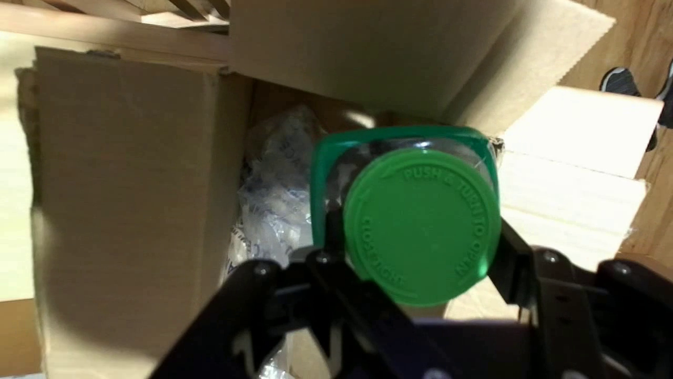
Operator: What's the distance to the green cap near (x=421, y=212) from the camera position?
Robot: 5.4 in.
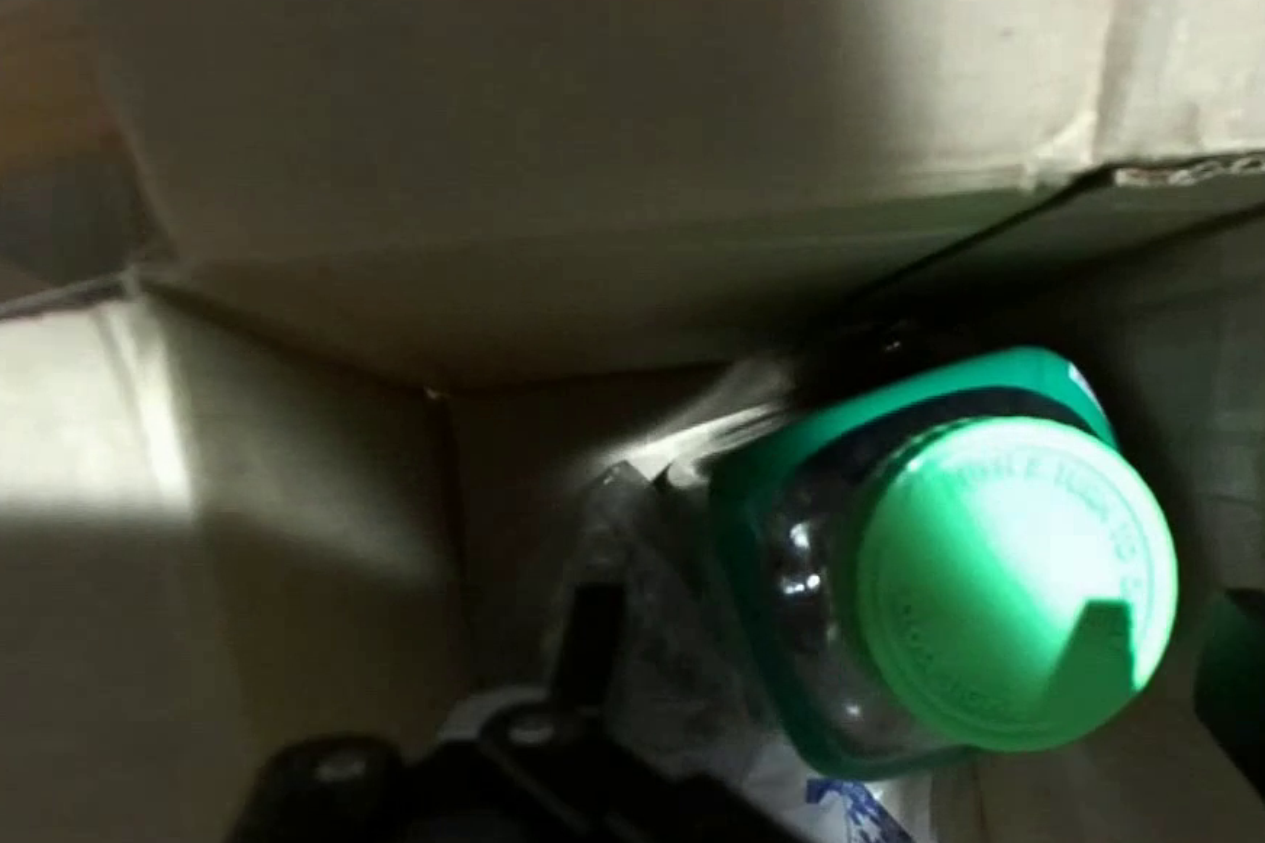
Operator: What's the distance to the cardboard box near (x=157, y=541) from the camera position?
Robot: 5.4 in.
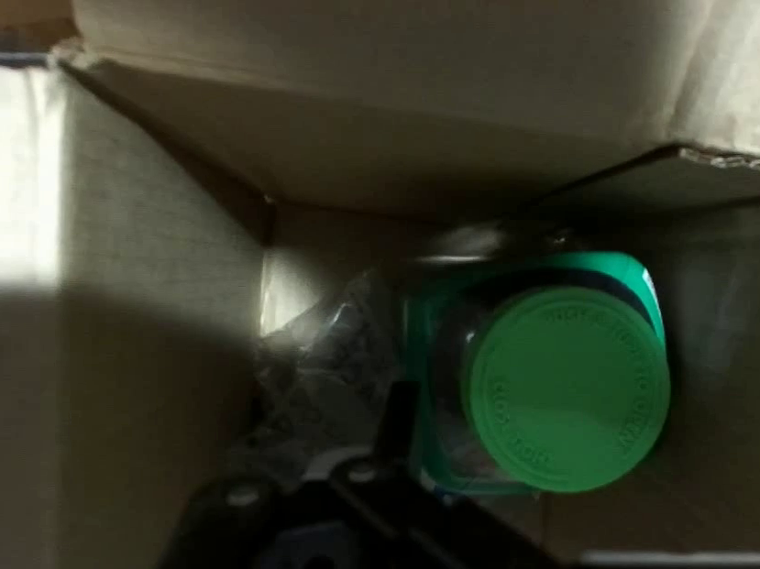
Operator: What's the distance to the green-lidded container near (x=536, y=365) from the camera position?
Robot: 7.2 in.
